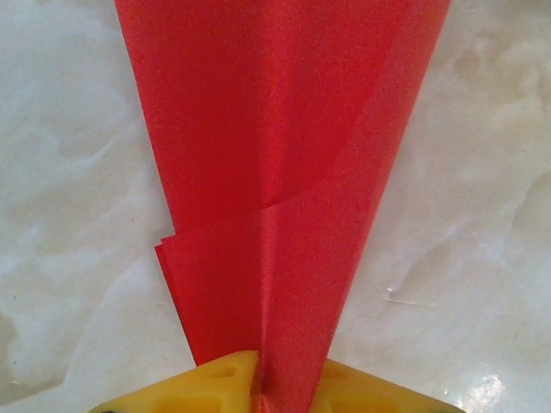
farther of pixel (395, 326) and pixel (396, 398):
pixel (395, 326)
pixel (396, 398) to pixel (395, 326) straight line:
3.3cm
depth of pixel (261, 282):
9.4cm
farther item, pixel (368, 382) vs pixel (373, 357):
pixel (373, 357)
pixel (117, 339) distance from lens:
9.4cm
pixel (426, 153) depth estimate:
10.9cm
